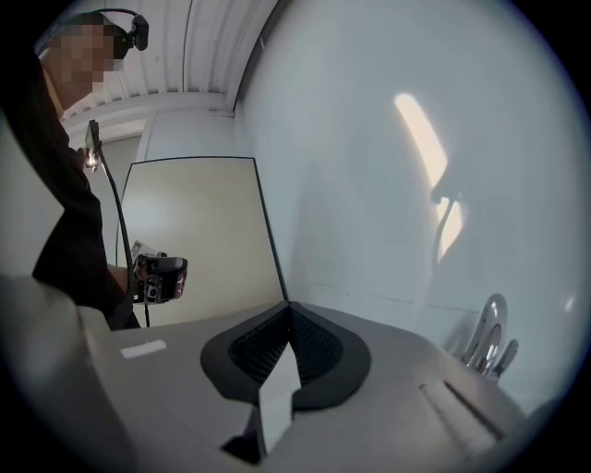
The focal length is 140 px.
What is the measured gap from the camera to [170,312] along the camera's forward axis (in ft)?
1.694

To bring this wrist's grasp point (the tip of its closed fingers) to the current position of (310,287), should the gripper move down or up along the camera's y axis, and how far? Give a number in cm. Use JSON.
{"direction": "down", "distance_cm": 18.2}

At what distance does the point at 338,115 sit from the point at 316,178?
0.216m

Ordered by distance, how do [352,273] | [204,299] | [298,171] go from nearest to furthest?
[352,273] → [298,171] → [204,299]

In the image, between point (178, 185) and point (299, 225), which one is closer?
point (299, 225)

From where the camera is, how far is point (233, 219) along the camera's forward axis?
804 mm

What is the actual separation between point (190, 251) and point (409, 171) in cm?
91.7

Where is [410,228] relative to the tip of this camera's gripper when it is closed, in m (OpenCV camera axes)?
(0.254, -0.063, 0.131)

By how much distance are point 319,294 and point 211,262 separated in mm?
573

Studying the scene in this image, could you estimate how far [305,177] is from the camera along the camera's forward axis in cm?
52.2

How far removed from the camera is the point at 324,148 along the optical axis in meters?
0.411

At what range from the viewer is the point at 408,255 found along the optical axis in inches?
9.66

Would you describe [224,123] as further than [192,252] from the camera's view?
Yes

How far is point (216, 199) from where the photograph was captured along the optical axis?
79.4cm

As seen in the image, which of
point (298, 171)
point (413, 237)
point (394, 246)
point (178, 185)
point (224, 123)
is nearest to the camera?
point (413, 237)

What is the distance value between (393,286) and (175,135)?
2.017 meters

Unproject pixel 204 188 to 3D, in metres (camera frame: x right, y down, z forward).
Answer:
(-0.543, -0.280, 0.776)

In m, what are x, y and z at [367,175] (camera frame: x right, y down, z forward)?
(0.190, -0.144, 0.305)

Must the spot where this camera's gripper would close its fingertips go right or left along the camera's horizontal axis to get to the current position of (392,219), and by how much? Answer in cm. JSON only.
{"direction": "right", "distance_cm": 23.3}

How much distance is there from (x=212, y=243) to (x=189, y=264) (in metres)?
0.169

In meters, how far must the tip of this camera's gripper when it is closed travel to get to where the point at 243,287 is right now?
0.704

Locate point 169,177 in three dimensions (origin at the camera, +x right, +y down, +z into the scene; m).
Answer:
(-0.775, -0.356, 0.690)

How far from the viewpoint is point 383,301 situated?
0.300 metres

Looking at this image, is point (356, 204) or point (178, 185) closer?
point (356, 204)

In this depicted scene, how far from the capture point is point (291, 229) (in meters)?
0.661

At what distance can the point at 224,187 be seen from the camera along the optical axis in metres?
0.838

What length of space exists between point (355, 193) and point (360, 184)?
0.029 metres
